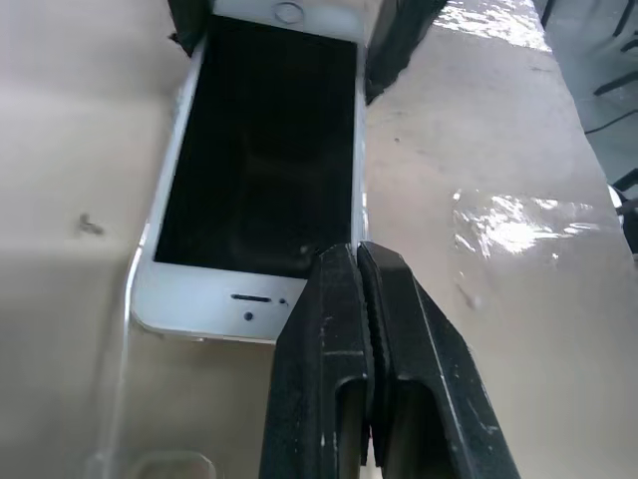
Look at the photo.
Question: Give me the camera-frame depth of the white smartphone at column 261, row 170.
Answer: 11.2 cm

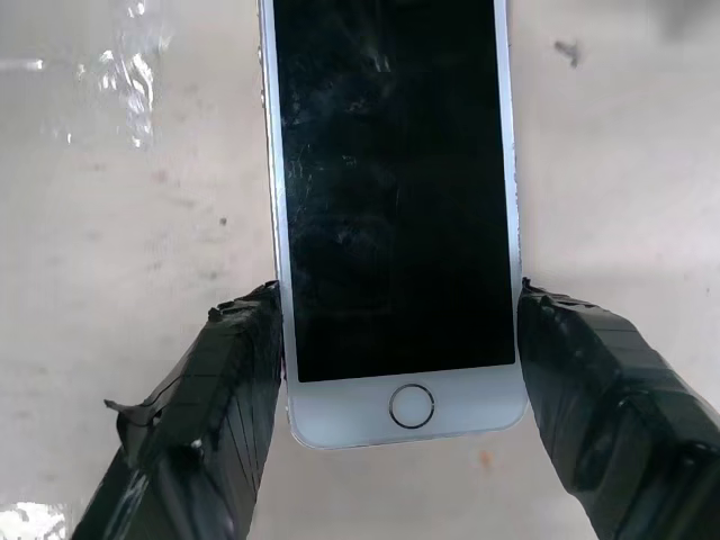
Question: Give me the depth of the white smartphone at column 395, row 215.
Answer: 9.5 cm

